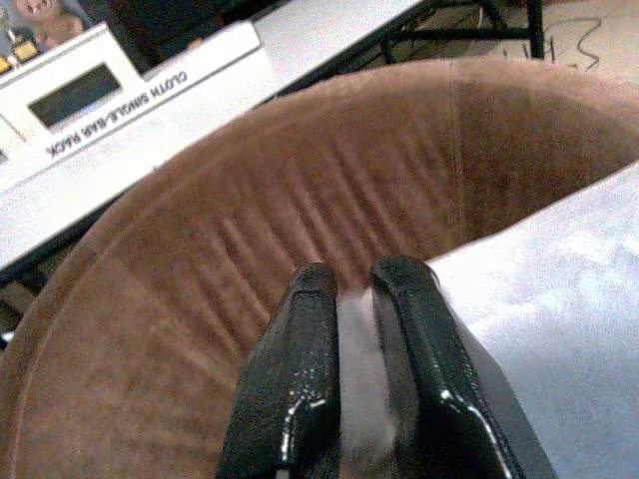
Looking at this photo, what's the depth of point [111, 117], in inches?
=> 33.1
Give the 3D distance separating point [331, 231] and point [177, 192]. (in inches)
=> 8.0
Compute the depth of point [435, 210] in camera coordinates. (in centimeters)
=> 50.2
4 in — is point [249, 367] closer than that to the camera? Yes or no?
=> yes
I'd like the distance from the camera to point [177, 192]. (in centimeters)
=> 51.4
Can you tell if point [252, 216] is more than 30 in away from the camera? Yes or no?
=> no
